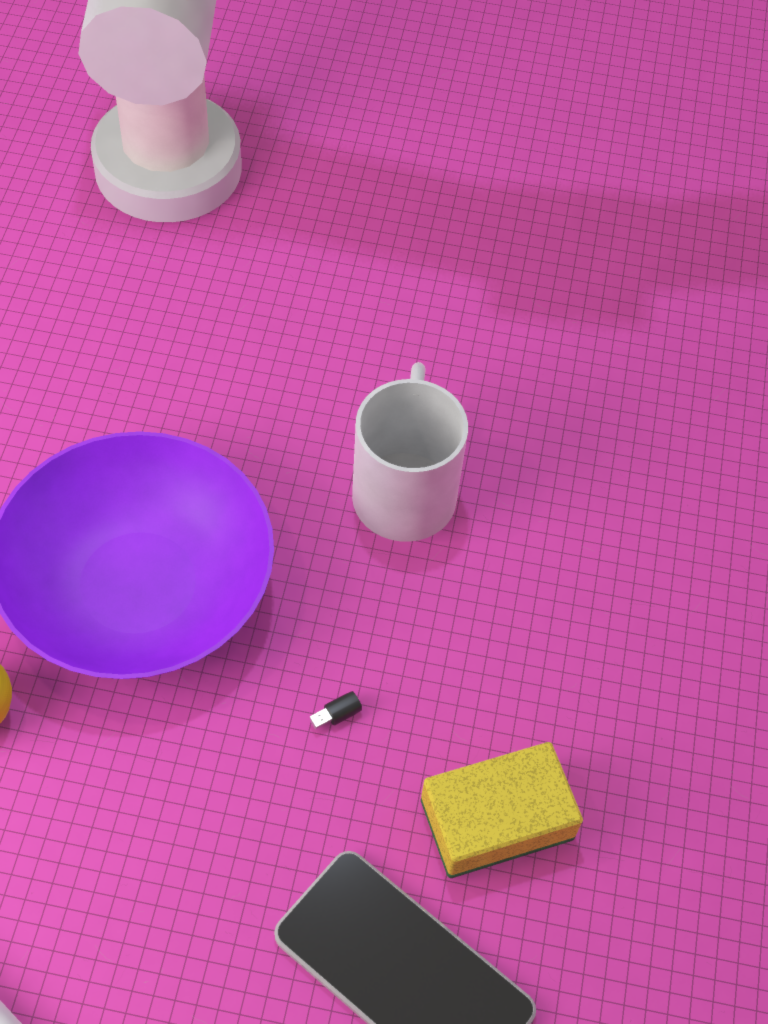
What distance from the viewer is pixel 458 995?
90.4 cm

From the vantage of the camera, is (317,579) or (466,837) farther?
(317,579)

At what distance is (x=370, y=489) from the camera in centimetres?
103.5

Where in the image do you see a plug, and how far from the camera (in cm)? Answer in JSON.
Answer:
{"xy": [337, 710], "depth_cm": 99.0}

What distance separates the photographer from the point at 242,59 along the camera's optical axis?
132.0 centimetres

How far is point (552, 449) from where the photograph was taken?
1.121 meters

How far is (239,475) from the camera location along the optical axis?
1039 mm

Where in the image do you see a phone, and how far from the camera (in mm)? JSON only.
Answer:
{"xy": [393, 954], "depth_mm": 915}

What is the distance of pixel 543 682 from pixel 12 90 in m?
0.689

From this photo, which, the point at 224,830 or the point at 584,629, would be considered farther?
the point at 584,629

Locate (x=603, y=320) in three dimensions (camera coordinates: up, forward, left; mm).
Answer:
(150, 1187, -172)

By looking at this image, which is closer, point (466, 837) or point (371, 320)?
point (466, 837)

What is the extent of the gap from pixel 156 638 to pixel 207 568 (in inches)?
2.47

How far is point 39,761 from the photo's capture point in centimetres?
97.7

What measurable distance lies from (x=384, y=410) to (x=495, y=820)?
0.296 meters

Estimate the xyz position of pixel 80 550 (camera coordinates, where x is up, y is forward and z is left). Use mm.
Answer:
(-27, 1053, 211)

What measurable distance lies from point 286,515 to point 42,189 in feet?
1.209

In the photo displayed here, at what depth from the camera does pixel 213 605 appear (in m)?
1.031

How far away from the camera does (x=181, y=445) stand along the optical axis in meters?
1.053
